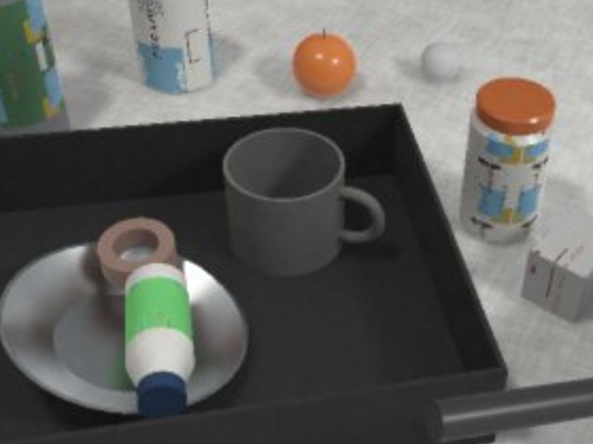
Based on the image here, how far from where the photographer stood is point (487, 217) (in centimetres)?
76.5

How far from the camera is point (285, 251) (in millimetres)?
741

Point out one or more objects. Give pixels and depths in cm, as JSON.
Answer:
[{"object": "box", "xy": [572, 264], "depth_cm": 68.9}, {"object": "plate", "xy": [86, 328], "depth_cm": 68.9}, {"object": "ball", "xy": [438, 60], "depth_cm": 94.2}]

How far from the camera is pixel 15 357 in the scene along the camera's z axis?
62.8 centimetres

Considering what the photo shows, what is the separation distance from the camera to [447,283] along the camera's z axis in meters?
0.70

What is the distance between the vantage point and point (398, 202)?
2.697 ft

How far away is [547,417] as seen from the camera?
49.3cm

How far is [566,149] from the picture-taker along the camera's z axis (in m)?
0.88

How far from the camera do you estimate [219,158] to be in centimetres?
81.6
